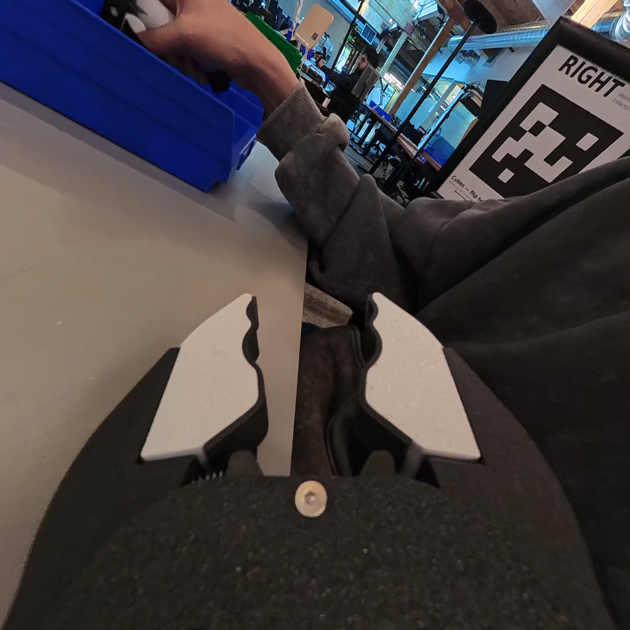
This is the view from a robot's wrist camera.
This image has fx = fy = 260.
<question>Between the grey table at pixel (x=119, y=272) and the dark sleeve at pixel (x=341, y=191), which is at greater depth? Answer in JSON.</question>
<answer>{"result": "dark sleeve"}</answer>
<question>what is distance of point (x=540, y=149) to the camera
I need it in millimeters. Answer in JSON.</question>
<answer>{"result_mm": 468}</answer>
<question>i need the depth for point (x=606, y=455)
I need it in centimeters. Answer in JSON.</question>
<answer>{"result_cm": 17.4}</answer>
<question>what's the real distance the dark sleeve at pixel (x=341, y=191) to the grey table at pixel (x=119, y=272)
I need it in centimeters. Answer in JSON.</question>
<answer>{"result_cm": 26.9}</answer>
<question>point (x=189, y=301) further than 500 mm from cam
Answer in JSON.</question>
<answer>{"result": false}</answer>
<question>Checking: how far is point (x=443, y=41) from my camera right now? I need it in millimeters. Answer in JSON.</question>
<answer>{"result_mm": 4810}</answer>
